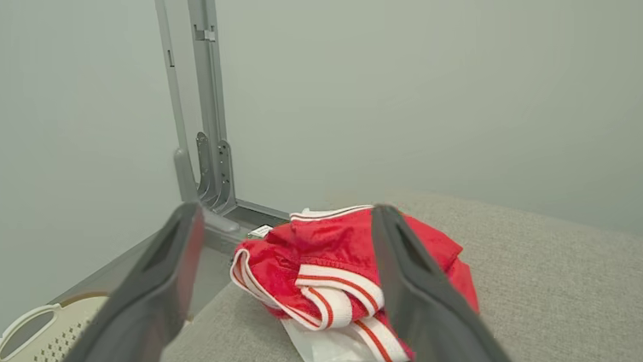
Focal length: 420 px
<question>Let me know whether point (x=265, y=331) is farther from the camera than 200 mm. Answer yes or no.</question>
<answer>Yes</answer>
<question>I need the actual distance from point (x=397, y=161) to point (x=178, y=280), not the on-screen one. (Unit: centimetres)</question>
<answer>78.5</answer>
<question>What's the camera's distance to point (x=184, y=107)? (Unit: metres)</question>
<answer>0.944</answer>
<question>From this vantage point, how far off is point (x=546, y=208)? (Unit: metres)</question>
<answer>0.750</answer>
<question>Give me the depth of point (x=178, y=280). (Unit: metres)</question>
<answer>0.080</answer>
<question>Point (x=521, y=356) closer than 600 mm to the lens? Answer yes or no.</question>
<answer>Yes</answer>
